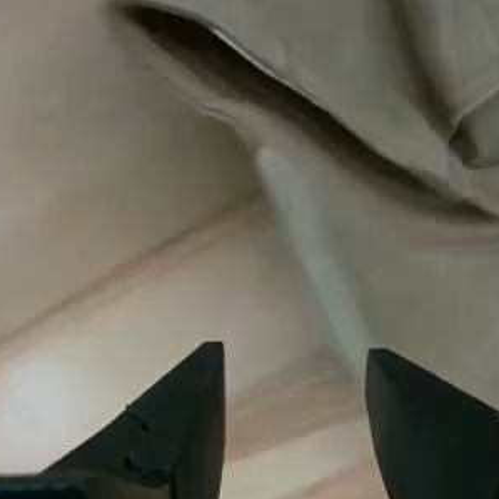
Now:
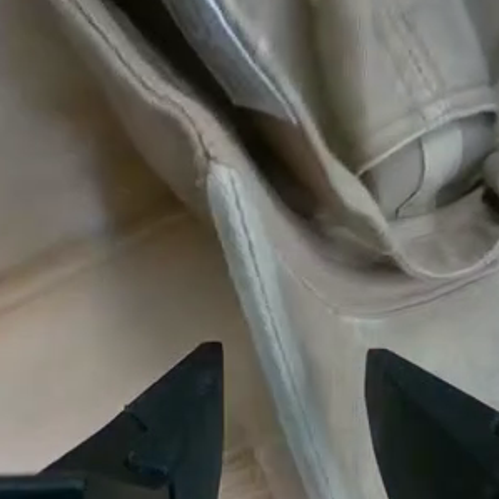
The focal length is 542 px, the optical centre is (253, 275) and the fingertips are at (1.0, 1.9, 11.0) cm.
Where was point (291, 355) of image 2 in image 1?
[346, 313]
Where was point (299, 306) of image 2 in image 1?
[367, 260]
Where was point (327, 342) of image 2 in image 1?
[408, 287]
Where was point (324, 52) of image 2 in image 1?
[411, 18]
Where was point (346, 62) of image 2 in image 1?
[429, 24]
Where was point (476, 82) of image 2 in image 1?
out of view
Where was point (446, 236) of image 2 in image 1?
out of view
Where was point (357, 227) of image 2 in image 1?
[427, 180]
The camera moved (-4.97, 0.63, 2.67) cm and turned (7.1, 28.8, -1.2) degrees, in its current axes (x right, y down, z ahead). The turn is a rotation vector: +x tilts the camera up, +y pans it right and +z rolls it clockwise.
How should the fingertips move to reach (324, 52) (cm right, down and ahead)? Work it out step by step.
Same point in image 1: (411, 18)
Lens distortion: small
Without the rotation = (411, 18) rotated by (-7.1, -28.8, 1.2) degrees = (136, 101)
Parallax in x = 136 - 324 = -188 px
Pixels from centre = 136 - 253 = -117 px
Depth = (focal length × move right - pixels from centre × move ahead) / parallax = (542 × (-4.97) - (-117) × 2.67) / (-188) = (-2693.74 - (-312.39)) / (-188) = -2381.35 / (-188) = 12.7 cm
Right of the camera = (x - centre x) × depth / focal length = (324 - 253) × 12.7 / 542 = 1.7 cm
Down from the camera = (y - centre y) × depth / focal length = (52 - 275) × 12.7 / 542 = -5.2 cm
From the fingertips = (right, down, depth) - fingertips = (1.7, -5.2, 12.7) - (1.0, 1.9, 11.0) = (0.7, -7.1, 1.7) cm
Between the fingers? no
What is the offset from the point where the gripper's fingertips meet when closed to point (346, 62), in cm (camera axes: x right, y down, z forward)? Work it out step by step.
Same point in image 1: (429, 24)
Lens distortion: small
Without the rotation = (429, 24) rotated by (-7.1, -28.8, 1.2) degrees = (152, 110)
Parallax in x = 152 - 346 = -194 px
Pixels from centre = 152 - 253 = -101 px
Depth = (focal length × move right - pixels from centre × move ahead) / parallax = (542 × (-4.97) - (-101) × 2.67) / (-194) = (-2693.74 - (-269.67)) / (-194) = -2424.07 / (-194) = 12.5 cm
Right of the camera = (x - centre x) × depth / focal length = (346 - 253) × 12.5 / 542 = 2.1 cm
Down from the camera = (y - centre y) × depth / focal length = (62 - 275) × 12.5 / 542 = -4.9 cm
From the fingertips = (right, down, depth) - fingertips = (2.1, -4.9, 12.5) - (1.0, 1.9, 11.0) = (1.1, -6.8, 1.5) cm
Between the fingers? no
